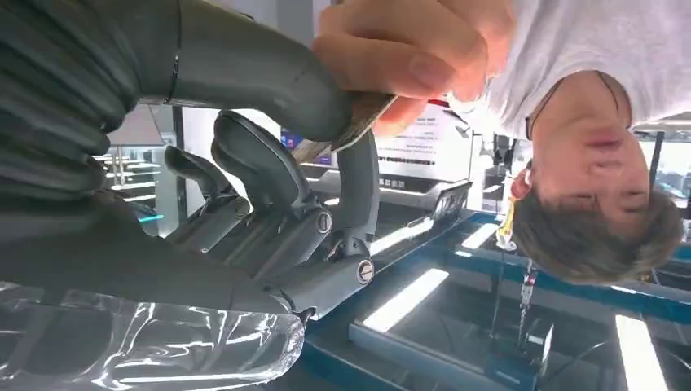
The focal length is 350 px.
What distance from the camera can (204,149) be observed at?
3023mm

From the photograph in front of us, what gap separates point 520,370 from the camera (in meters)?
1.792

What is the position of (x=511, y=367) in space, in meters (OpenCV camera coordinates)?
(0.856, 0.881, 1.812)

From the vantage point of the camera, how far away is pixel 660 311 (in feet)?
9.901

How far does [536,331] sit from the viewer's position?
1786 millimetres

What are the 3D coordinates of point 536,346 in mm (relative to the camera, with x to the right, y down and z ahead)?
(963, 752, 1766)

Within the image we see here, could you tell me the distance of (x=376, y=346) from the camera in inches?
100.99

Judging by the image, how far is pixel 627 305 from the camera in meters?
3.138

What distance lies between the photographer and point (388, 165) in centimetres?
708.8

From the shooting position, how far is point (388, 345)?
251.1 centimetres

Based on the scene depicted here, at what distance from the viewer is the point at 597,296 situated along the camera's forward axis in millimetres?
3232
